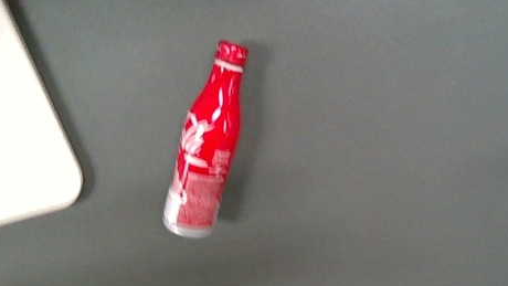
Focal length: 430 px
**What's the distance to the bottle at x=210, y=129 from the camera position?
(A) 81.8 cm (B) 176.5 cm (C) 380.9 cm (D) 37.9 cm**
(D)

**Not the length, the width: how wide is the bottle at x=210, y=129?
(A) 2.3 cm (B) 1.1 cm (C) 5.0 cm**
(C)

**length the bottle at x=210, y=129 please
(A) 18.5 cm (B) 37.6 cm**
(A)

